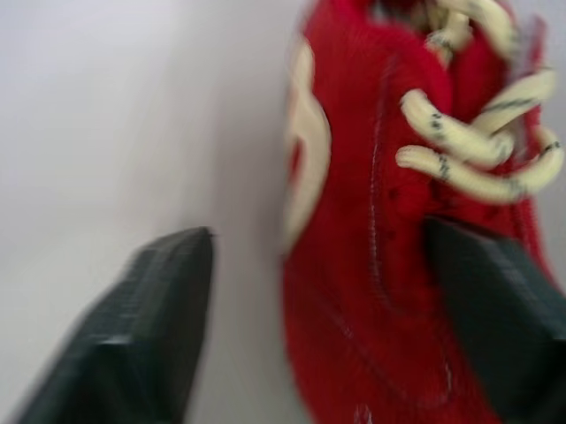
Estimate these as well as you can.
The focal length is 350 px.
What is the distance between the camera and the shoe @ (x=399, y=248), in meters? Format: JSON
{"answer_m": 0.091}
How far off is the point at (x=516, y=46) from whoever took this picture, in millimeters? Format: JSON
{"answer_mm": 86}
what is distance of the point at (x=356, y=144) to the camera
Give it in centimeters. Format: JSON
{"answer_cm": 9.3}
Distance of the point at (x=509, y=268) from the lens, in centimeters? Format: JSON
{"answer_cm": 6.5}
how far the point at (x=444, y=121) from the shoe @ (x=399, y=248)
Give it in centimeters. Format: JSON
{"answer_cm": 3.3}
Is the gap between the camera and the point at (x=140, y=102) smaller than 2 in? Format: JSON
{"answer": false}
